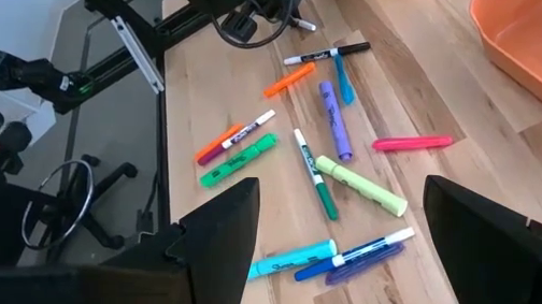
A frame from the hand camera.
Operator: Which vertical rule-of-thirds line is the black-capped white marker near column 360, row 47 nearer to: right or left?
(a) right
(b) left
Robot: (a) right
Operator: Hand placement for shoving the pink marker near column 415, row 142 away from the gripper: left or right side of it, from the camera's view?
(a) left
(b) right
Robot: (a) left
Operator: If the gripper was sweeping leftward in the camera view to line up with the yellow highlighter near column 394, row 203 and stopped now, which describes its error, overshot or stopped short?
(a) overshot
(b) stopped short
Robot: (a) overshot
